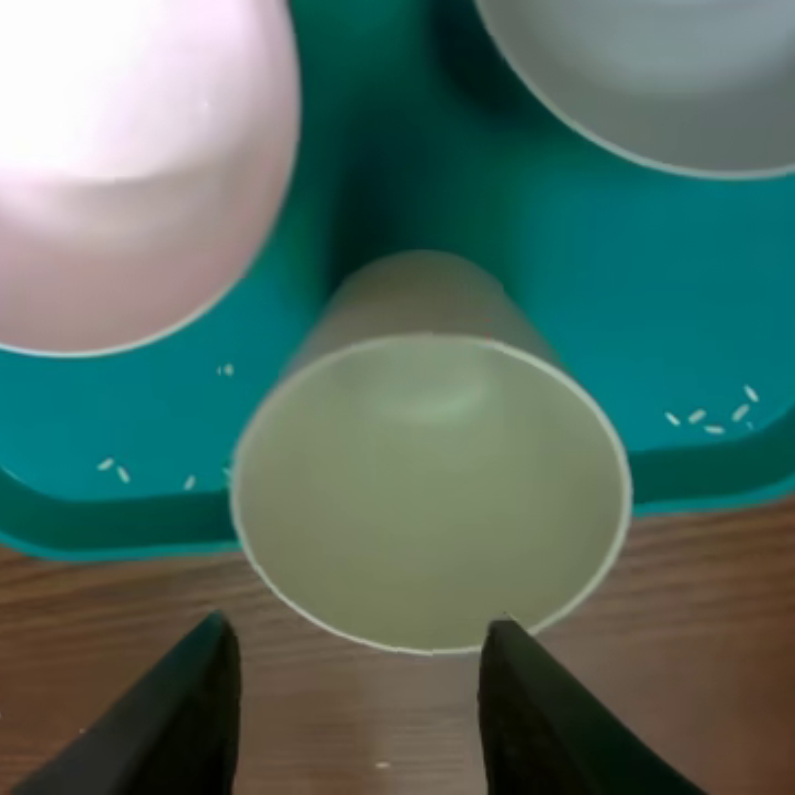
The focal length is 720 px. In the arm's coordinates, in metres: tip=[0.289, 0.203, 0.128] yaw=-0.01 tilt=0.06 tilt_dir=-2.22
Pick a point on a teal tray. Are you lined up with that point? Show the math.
Teal tray: pixel (703, 288)
Where the gripper would land: (373, 310)
Error right in the picture ≈ 0.094 m
Error up in the picture ≈ 0.009 m
Picture right, in the arm's axes = (cos(yaw), sin(yaw)) = (cos(-0.01), sin(-0.01)) = (1.000, -0.010)
Picture up, in the arm's axes = (-sin(yaw), cos(yaw)) = (0.010, 1.000)
Move = error right × picture right + error up × picture up = 0.094 × (1.000, -0.010) + 0.009 × (0.010, 1.000) = (0.094, 0.008) m
New position = tip + move = (0.289, 0.203) + (0.094, 0.008) = (0.383, 0.211) m
Distance to move = √(0.094² + 0.008²) = 0.094 m
Lined up (within 0.02 m)? 0.094 ≥ 0.02, so no
